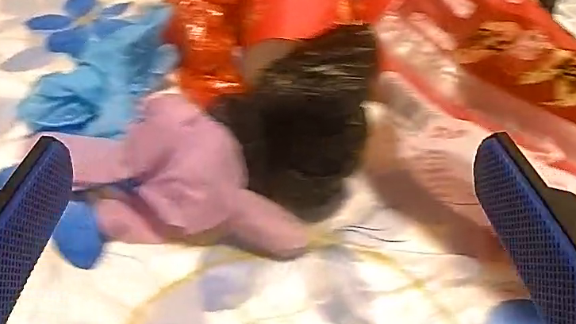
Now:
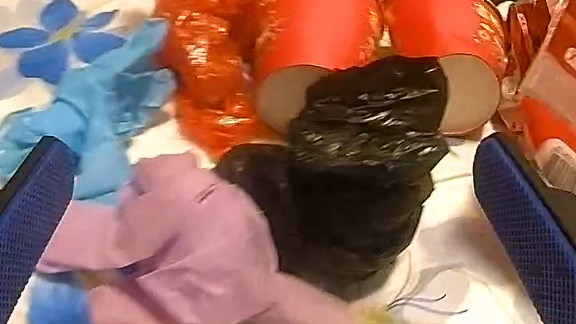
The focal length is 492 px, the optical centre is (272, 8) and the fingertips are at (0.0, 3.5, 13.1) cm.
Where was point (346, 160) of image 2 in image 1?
[294, 93]
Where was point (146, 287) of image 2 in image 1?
[142, 194]
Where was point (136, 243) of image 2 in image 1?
[137, 160]
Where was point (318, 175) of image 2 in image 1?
[281, 111]
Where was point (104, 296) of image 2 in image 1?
[109, 206]
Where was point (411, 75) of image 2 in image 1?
[351, 37]
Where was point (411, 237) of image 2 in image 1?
[354, 169]
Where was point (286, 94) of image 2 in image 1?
[267, 63]
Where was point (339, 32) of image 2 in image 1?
[311, 15]
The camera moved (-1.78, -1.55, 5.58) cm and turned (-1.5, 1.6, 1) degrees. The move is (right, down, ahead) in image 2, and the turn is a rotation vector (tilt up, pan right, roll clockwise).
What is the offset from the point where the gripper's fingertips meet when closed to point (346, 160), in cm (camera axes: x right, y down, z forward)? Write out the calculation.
Same point in image 1: (294, 93)
Lens distortion: small
Corrected for the turn = (294, 93) rotated by (1.5, -1.6, -1) degrees = (282, 79)
Shift in y = 79 − 160 = -81 px
Pixels from centre = 79 − 8 = 71 px
Depth = (focal length × move down − pixels from centre × move ahead) / shift = (492 × (-1.55) − 71 × 5.58) / (-81) = (-762.6 − 396.18) / (-81) = -1158.78 / (-81) = 14.3 cm
Right of the camera ≈ 2.2 cm
Down from the camera ≈ 4.6 cm
From the fingertips = (right, down, depth) − fingertips = (2.2, 4.6, 14.3) − (0.0, 3.5, 13.1) = (2.2, 1.1, 1.2) cm
Would closing now pinch that exact spot? maybe
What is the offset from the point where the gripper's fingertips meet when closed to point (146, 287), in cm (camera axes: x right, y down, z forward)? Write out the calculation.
Same point in image 1: (142, 194)
Lens distortion: too large to triangulate
Estimated depth ≈ 13.8 cm
Right of the camera ≈ -4.1 cm
Down from the camera ≈ 9.1 cm
From the fingertips = (right, down, depth) − fingertips = (-4.1, 9.1, 13.8) − (0.0, 3.5, 13.1) = (-4.1, 5.6, 0.7) cm
Would closing now pinch that exact spot? no
